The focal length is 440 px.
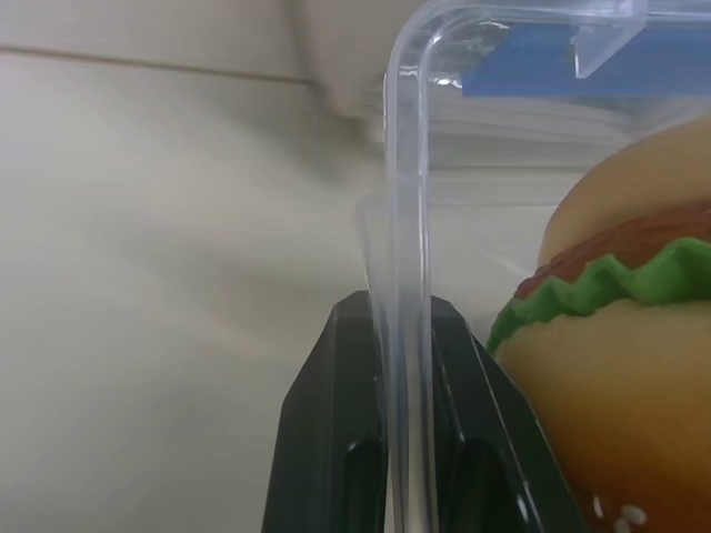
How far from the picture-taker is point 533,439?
0.061 metres

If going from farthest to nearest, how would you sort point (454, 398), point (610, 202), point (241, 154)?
point (241, 154) > point (610, 202) > point (454, 398)

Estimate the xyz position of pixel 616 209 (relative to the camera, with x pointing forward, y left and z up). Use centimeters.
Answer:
(8.8, -5.3, 1.2)

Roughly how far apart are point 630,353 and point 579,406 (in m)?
0.011

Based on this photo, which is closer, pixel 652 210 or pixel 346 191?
pixel 652 210

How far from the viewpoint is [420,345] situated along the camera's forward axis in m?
0.076

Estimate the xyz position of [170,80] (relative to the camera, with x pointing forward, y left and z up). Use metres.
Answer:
(0.180, 0.076, 0.078)

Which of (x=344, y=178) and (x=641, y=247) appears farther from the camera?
(x=344, y=178)

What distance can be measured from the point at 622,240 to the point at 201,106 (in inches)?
6.53

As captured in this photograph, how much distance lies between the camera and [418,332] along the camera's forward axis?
78 mm

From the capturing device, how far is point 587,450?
0.065m

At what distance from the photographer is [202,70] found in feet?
0.609

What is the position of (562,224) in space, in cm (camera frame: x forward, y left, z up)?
(10.1, -4.8, 1.0)

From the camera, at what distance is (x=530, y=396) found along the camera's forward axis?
0.073 m

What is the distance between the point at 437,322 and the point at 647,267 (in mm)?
35

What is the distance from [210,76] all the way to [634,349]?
186 mm

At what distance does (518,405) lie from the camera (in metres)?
0.065

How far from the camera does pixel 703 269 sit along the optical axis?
0.064 meters

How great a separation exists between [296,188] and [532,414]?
14.6 centimetres

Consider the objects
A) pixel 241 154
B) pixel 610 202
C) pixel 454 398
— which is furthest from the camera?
pixel 241 154

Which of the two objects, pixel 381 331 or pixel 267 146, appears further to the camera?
pixel 267 146

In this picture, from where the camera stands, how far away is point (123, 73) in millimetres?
173
